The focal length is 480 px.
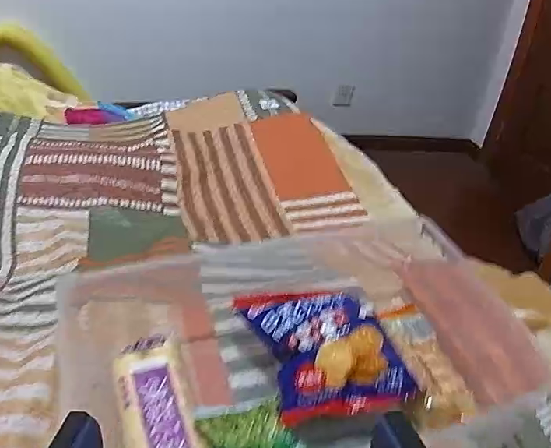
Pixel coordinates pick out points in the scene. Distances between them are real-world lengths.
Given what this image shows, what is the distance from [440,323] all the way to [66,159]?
467 millimetres

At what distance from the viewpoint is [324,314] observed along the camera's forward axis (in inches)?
10.83

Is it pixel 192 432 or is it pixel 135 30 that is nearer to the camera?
pixel 192 432

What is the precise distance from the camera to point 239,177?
628 millimetres

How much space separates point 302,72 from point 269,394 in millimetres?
1618

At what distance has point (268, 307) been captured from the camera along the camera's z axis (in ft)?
0.96

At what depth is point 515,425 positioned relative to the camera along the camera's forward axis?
23.3 centimetres

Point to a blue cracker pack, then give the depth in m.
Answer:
(326,358), 0.250 m

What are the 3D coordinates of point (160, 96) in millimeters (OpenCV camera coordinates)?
(-383, -446, 1574)

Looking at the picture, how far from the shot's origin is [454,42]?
1928 millimetres

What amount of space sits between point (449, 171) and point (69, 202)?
1907mm

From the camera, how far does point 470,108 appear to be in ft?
7.24

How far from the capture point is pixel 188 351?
0.31m

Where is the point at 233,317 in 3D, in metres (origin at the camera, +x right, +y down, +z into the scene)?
(-0.030, 0.067, 0.338)

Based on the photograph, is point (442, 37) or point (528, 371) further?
point (442, 37)

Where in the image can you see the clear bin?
(471, 291)

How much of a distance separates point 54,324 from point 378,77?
181.9cm

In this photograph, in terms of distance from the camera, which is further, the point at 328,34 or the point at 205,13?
the point at 328,34

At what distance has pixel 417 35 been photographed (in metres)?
1.84
